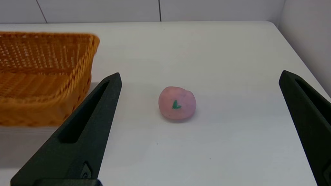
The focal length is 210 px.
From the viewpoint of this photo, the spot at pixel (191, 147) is 30.7 cm away.
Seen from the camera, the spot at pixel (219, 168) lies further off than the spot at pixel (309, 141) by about 19.2 cm.
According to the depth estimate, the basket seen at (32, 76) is 45.0 cm from the camera.
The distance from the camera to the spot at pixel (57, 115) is 30.2 cm.
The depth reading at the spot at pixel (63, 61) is 42.9 cm.
